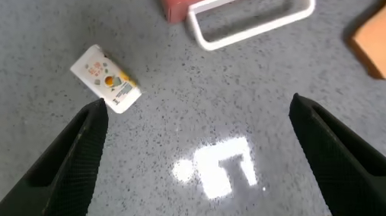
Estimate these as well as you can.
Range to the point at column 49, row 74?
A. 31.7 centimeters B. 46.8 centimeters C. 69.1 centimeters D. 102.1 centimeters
A

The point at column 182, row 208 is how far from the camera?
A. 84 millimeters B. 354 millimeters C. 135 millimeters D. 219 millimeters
B

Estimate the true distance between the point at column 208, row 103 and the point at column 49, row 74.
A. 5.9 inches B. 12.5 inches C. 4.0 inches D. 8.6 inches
D

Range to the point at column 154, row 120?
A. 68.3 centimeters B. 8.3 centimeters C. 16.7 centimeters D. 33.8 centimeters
D

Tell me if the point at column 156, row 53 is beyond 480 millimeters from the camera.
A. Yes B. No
B

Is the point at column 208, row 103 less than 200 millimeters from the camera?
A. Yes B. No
B

